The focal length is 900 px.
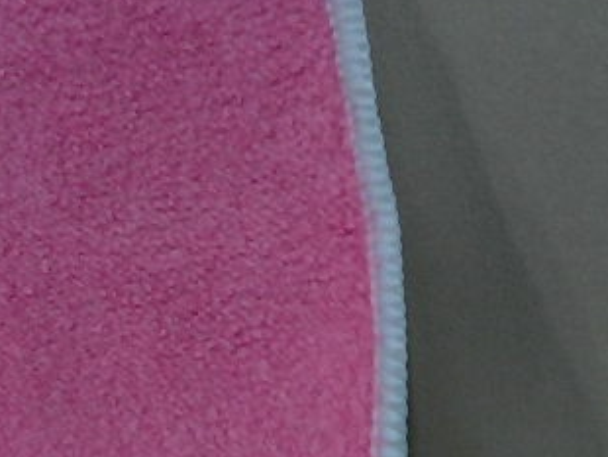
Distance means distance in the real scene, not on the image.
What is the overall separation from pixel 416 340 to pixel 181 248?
0.048 metres

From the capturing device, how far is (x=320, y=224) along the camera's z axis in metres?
0.166

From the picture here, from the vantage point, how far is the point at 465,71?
0.162m

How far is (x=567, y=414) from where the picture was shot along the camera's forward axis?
15.9cm

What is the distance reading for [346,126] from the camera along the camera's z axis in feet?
0.540

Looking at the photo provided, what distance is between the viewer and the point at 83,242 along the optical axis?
180 mm

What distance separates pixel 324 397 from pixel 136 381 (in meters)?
0.040

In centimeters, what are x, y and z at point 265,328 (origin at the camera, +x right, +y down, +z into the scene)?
(-0.7, 1.9, 16.9)

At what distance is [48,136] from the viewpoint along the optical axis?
18.1 cm

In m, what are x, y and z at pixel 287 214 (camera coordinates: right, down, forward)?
(-0.003, -0.002, 0.168)

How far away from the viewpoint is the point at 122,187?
0.177 metres

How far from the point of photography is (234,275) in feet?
0.561

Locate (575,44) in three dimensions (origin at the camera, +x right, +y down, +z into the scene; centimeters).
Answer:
(4.5, -3.1, 15.7)

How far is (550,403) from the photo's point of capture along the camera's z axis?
16.0 cm

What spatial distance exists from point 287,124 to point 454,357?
0.171ft

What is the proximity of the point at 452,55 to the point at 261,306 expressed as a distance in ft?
0.185

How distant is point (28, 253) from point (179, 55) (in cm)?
5.1

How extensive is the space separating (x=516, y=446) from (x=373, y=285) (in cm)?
3.8
